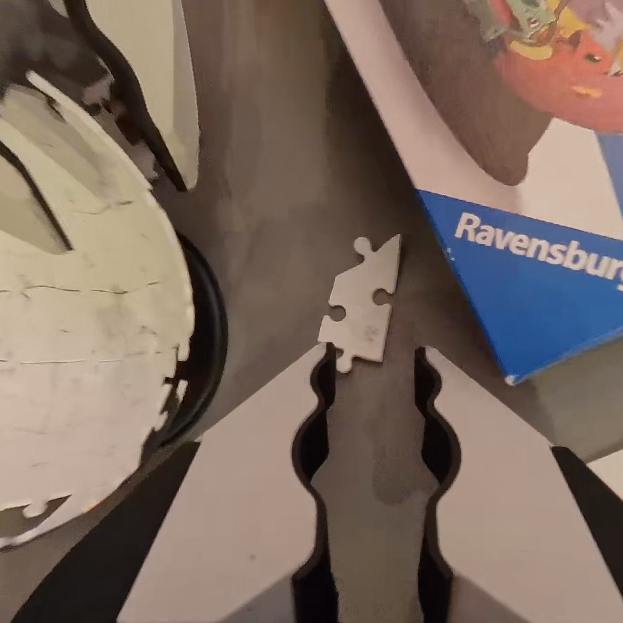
### Which object, pixel (x=3, y=264) or pixel (x=150, y=512), has more distance to the camera?
pixel (x=3, y=264)

### Pixel (x=225, y=138): how much farther than pixel (x=9, y=102)? [inches]
1.3 in

### I'd like to know which is nearer the camera: pixel (x=375, y=270) or pixel (x=516, y=589).
pixel (x=516, y=589)

### Along the viewing direction, how far away is pixel (x=505, y=317)? [inches]
3.9 in

### Say how far pixel (x=516, y=589) is from pixel (x=505, y=317). [inches]
2.3 in

